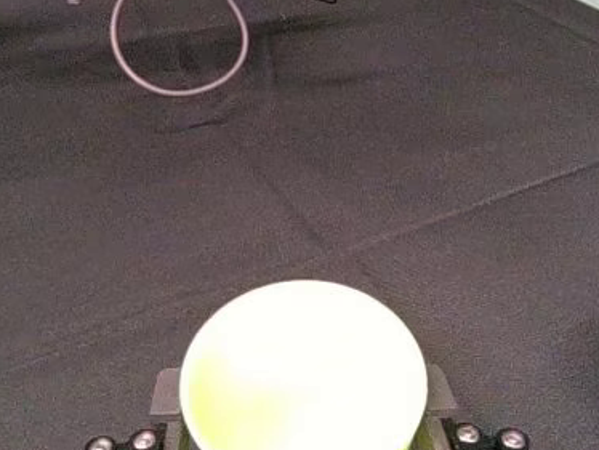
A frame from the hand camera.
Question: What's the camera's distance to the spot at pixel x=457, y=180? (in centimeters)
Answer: 36.6 cm

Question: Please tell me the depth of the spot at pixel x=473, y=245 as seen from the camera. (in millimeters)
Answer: 325 mm

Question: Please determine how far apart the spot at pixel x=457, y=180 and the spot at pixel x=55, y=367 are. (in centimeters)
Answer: 23.5 cm

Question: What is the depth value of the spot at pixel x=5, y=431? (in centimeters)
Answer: 24.2 cm

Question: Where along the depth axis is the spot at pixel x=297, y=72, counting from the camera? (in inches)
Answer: 18.1 in

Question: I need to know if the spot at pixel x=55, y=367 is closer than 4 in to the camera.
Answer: No

